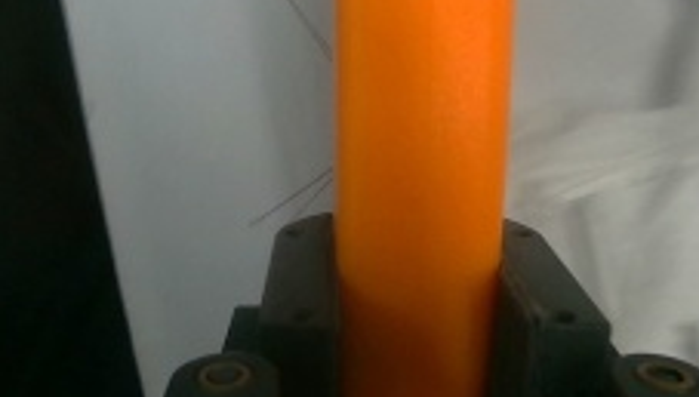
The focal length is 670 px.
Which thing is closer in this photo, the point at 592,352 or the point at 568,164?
the point at 592,352

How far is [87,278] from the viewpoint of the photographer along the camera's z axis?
0.633 ft

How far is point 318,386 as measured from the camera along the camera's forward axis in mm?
75

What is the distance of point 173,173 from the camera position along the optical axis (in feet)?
0.599

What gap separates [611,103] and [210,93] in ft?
0.341

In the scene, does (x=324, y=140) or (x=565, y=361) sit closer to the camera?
(x=565, y=361)

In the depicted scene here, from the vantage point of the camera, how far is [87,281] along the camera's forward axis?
0.193m

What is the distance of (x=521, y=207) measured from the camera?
6.71 inches

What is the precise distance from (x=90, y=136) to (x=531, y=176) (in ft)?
0.394

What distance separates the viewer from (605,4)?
0.563 ft

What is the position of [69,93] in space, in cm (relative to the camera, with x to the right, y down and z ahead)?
(-8.1, -3.0, 19.5)

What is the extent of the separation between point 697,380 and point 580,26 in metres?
0.121

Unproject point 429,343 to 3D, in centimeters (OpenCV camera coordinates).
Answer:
(1.0, 1.9, 8.6)

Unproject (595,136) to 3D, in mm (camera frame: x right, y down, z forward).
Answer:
(62, -15, 170)

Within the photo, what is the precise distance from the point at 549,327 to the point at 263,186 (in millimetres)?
116

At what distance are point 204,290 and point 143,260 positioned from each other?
0.064 ft

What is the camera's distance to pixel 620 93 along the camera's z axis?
170 mm

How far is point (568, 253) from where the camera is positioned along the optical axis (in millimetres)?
168

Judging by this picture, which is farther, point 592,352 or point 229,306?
point 229,306

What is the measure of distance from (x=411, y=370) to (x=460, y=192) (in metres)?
0.024

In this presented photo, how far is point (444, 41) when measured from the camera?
8.0 cm
